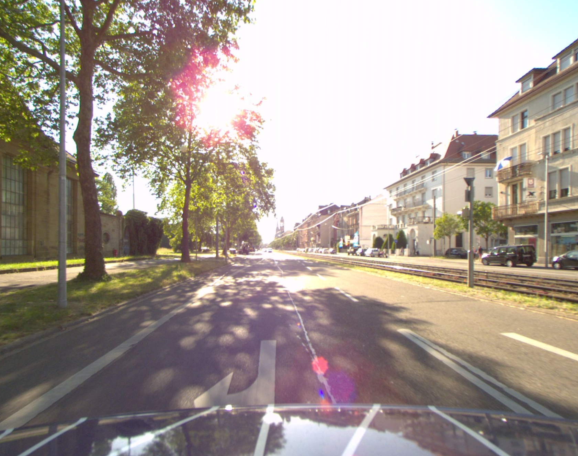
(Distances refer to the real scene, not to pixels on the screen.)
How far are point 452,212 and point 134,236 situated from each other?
50112 mm

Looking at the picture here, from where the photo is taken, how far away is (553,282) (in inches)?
541

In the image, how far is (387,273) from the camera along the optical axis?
1625 cm

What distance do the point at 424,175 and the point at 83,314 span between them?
2505 inches

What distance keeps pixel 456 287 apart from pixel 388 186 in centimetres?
6885

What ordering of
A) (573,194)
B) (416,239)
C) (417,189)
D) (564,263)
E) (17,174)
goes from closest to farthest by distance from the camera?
1. (17,174)
2. (564,263)
3. (573,194)
4. (416,239)
5. (417,189)

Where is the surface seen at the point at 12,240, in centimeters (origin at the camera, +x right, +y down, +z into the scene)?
(-1745, 80, 1863)

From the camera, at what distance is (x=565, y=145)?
26836 millimetres

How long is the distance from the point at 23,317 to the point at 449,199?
5919cm

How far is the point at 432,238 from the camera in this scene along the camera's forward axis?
5507 centimetres

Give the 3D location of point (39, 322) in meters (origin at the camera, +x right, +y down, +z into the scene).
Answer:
(-5.36, 2.01, 6.25)

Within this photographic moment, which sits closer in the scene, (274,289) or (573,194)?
(274,289)

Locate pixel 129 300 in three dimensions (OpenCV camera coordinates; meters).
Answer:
(-4.97, 2.26, 9.24)

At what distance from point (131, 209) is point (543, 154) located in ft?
140

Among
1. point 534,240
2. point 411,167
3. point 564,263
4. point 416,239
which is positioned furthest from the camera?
point 411,167

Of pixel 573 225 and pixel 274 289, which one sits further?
pixel 573 225

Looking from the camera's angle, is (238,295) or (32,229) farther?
(32,229)

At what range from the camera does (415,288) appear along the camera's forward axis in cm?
1145

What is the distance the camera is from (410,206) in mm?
66247

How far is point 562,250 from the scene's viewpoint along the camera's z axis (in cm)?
2751

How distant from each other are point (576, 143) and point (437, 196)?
104 feet

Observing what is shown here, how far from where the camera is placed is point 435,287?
1098 centimetres

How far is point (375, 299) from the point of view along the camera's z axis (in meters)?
9.35
